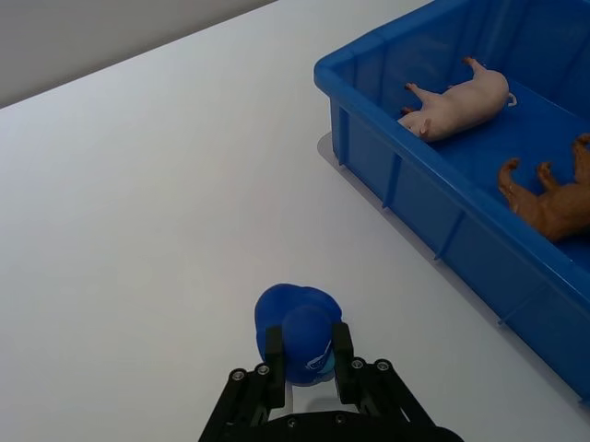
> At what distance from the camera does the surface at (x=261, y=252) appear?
23.2 cm
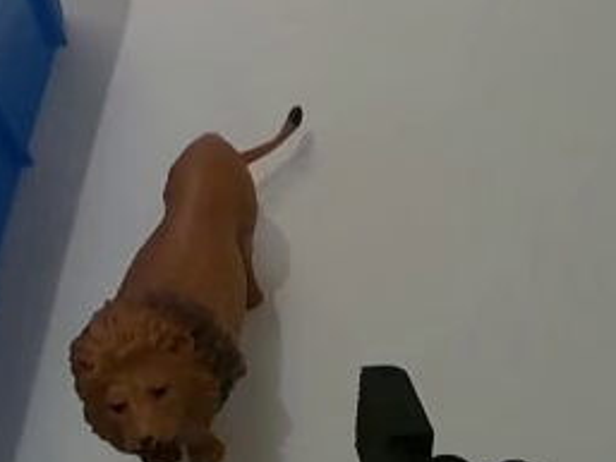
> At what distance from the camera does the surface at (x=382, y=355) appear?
25.1 cm
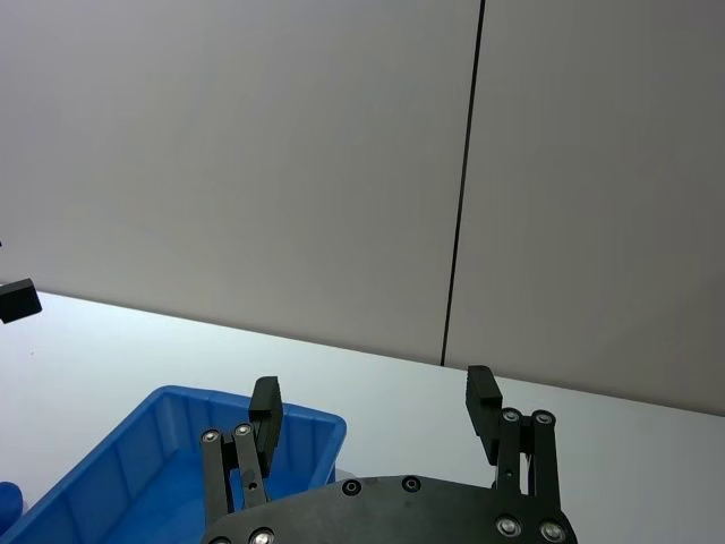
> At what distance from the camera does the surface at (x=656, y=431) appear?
46.7 cm
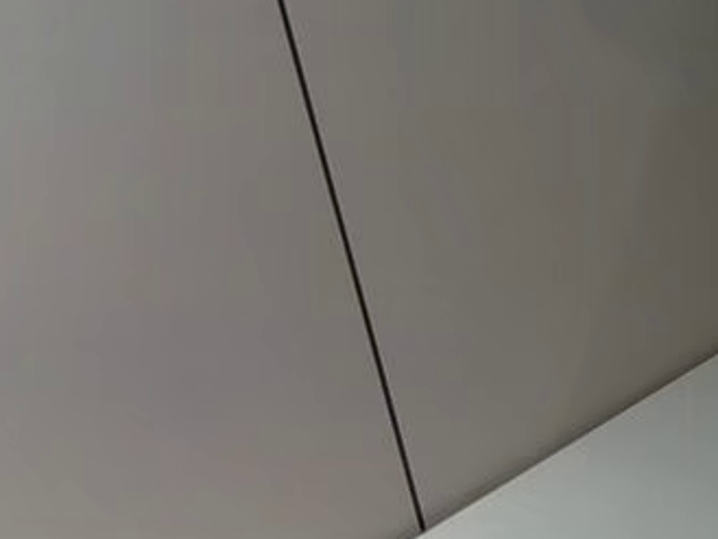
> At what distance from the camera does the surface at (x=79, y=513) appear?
47.6 cm
